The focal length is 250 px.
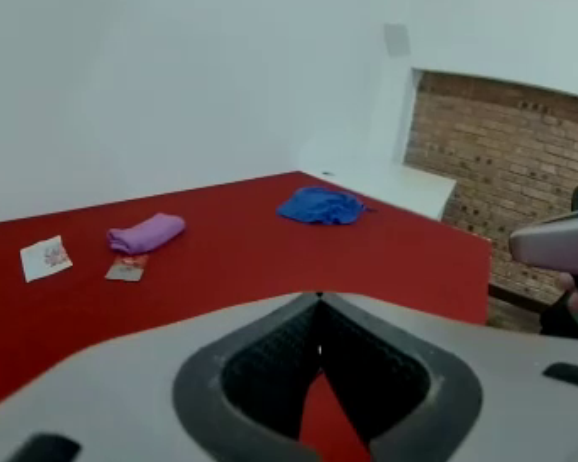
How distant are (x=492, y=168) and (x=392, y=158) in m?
0.68

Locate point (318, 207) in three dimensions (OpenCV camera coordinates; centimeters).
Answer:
(8.4, -6.6, 72.7)

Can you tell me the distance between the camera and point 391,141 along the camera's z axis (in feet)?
4.92

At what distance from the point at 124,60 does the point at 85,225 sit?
0.39 metres

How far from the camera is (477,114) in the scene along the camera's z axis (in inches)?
49.99

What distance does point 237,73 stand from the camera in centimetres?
70.1

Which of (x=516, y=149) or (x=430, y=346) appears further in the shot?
(x=516, y=149)

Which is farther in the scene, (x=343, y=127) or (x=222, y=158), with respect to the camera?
(x=343, y=127)

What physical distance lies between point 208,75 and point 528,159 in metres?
1.80

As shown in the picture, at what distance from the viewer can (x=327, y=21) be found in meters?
0.84

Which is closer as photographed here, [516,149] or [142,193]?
[142,193]

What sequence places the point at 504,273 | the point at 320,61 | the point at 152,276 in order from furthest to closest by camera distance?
the point at 504,273 → the point at 320,61 → the point at 152,276

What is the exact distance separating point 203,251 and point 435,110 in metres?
1.71

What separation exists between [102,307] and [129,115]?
0.46 metres

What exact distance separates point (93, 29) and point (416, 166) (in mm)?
1869

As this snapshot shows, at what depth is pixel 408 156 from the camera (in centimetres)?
167.2

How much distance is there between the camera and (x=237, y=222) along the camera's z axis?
634 millimetres

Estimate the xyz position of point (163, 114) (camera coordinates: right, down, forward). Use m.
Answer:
(-0.346, -0.297, 0.606)

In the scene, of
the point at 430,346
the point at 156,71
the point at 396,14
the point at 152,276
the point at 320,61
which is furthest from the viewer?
the point at 396,14

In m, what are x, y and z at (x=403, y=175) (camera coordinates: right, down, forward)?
(0.632, -0.293, 1.303)

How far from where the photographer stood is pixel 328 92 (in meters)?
1.05

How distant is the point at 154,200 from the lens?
0.67 meters

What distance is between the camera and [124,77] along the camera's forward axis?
19.25 inches
